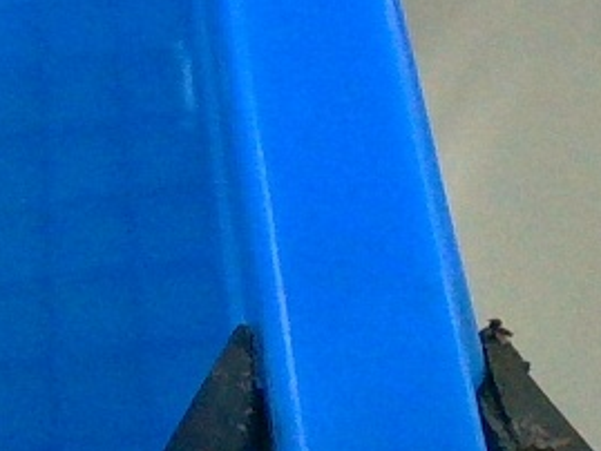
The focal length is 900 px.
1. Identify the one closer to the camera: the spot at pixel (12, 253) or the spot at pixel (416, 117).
spot at pixel (416, 117)
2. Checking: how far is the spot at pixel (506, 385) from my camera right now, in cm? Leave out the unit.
8.0
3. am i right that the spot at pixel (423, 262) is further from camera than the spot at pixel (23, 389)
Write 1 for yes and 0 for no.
0
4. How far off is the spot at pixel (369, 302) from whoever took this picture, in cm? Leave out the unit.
7.7
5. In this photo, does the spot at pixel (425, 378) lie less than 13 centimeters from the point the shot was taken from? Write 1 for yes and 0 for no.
1
